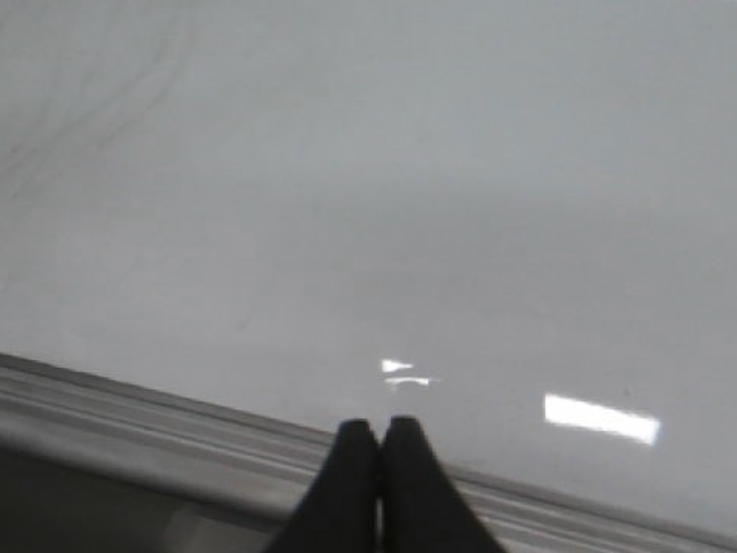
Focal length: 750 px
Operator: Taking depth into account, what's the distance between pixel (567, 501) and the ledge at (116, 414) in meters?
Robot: 0.100 m.
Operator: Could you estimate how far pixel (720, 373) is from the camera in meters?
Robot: 0.158 m.
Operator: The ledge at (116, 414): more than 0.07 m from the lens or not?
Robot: Yes.
